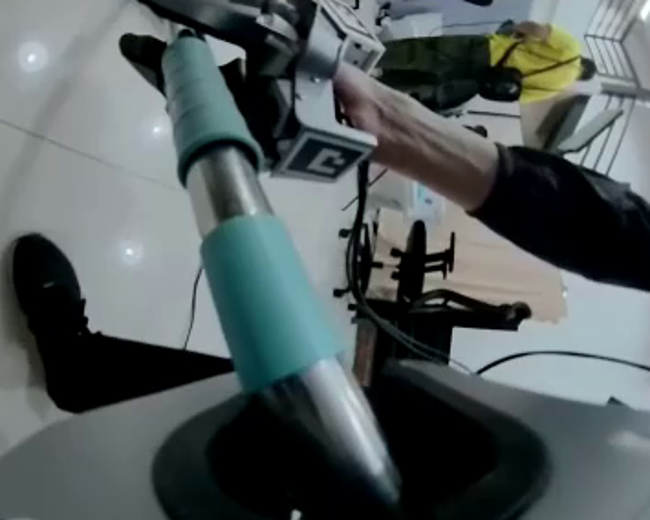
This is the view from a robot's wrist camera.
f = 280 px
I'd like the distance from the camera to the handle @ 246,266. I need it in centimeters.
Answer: 9.2cm
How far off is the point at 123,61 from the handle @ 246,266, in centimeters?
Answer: 61.2cm
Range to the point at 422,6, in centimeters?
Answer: 211.7cm
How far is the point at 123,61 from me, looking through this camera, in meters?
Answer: 0.395m
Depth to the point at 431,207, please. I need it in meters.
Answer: 2.042m
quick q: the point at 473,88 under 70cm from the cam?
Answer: no
